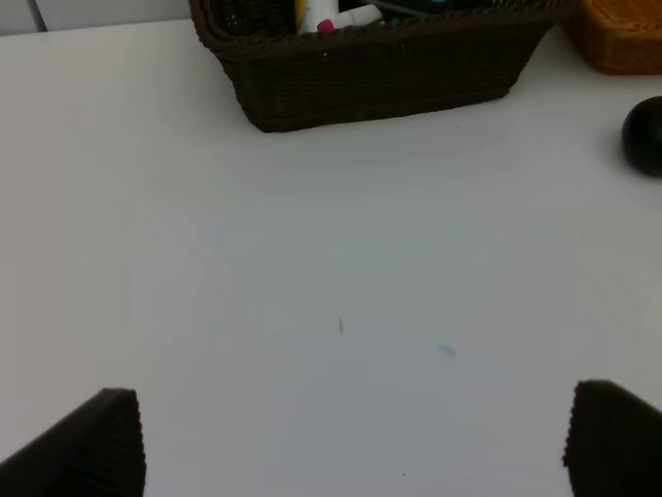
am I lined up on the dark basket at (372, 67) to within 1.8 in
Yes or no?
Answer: yes
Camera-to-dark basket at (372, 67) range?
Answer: Depth: 19.6 in.
